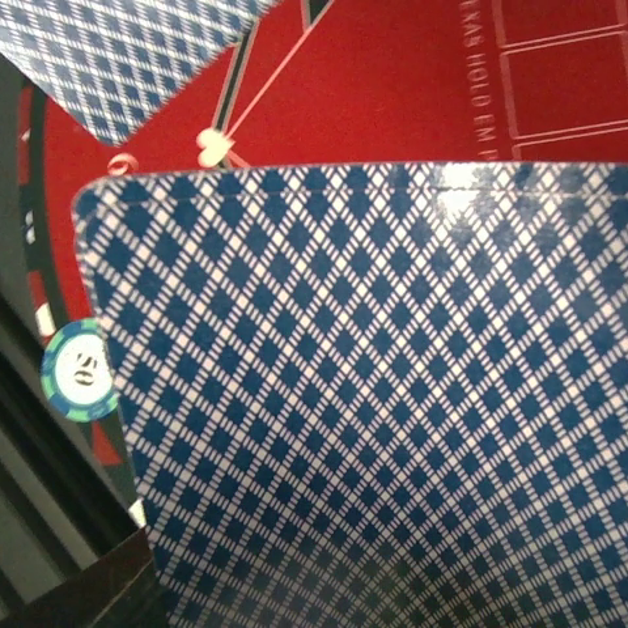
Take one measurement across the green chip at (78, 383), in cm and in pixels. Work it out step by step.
Physical span ≈ 4.0 cm
Opposite edges: (65, 326), (87, 422)
Span in pixels = √((87 - 65)² + (422 - 326)²) = 98 px
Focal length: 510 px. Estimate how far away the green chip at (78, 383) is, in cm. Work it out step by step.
Depth = focal length · physical span / span in pixels = 510 · 4.0 / 98 = 20.8 cm
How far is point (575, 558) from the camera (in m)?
0.061
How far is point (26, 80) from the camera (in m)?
0.234
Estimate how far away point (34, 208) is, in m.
0.228
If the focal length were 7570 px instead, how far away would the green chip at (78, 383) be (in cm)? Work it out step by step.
Depth = focal length · physical span / span in pixels = 7570 · 4.0 / 98 = 309.0 cm
